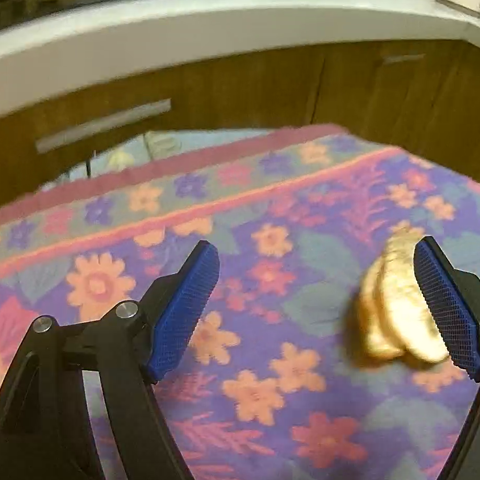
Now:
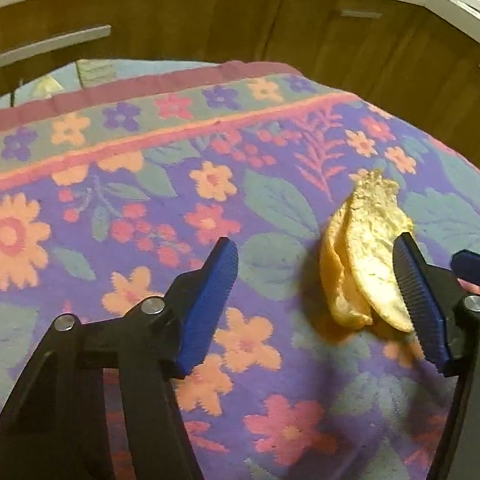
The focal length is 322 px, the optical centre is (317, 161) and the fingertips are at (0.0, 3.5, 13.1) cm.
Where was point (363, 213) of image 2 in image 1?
[397, 264]
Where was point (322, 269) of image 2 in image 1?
[359, 311]
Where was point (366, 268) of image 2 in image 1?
[399, 309]
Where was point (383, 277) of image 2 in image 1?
[415, 316]
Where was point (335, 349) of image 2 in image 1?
[370, 375]
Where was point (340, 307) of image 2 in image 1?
[373, 342]
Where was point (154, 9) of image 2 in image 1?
[207, 80]
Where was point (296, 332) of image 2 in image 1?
[339, 362]
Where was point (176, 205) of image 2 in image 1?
[241, 261]
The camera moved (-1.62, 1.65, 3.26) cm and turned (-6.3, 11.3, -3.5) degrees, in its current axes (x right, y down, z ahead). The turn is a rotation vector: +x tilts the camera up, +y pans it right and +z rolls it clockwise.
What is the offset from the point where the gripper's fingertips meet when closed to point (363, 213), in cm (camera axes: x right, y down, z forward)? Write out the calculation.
Match in image 1: (397, 264)
Lens distortion: too large to triangulate
Depth ~ 15.5 cm
Right of the camera = (x - centre x) * depth / focal length = (363 - 317) * 15.5 / 322 = 2.2 cm
Down from the camera = (y - centre y) * depth / focal length = (213 - 161) * 15.5 / 322 = 2.5 cm
From the fingertips = (right, down, depth) - fingertips = (2.2, 2.5, 15.5) - (0.0, 3.5, 13.1) = (2.2, -1.0, 2.4) cm
If I closed now, would that point be between the fingertips? no
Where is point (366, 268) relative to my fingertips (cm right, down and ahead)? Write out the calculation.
Match in image 1: (399, 309)
Lens distortion: too large to triangulate
Depth ~ 14.1 cm
Right of the camera ~ 2.3 cm
Down from the camera ~ 4.9 cm
From the fingertips = (right, down, depth) - fingertips = (2.3, 4.9, 14.1) - (0.0, 3.5, 13.1) = (2.3, 1.4, 1.0) cm
If I closed now, would that point be between the fingertips? maybe
